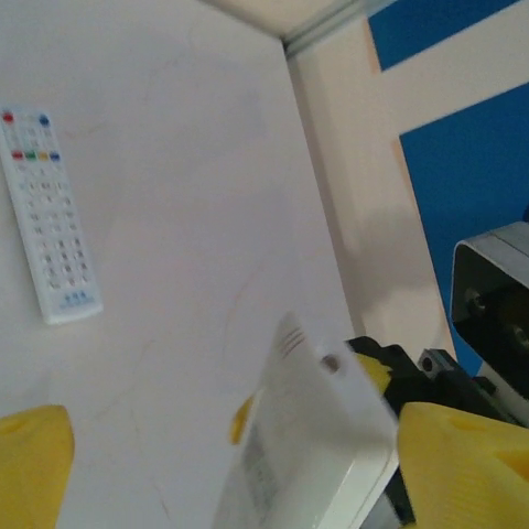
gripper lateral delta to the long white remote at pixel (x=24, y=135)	left: 16.9 centimetres
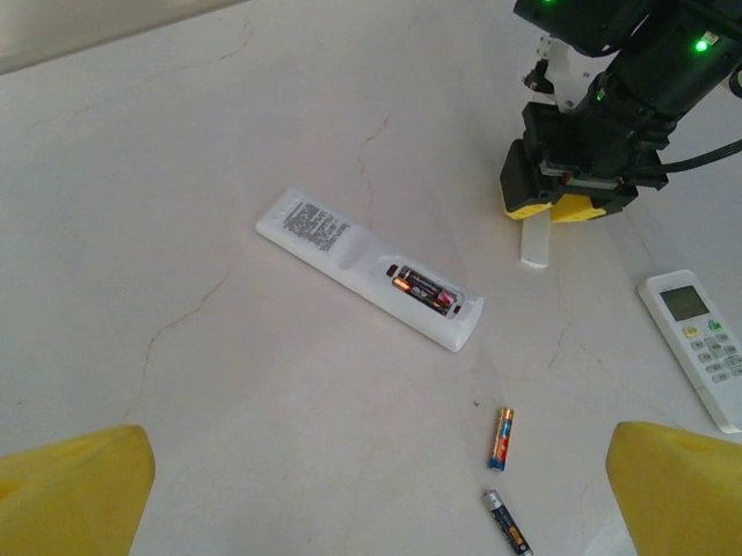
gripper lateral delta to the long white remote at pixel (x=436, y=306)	right: 4.4 centimetres
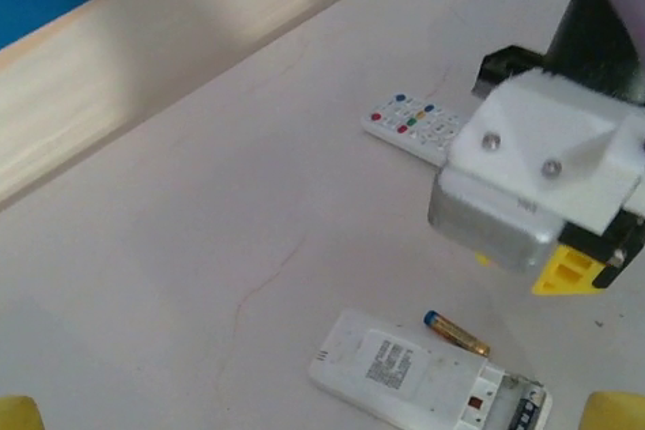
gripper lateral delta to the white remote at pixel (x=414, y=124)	right: 8.8 centimetres
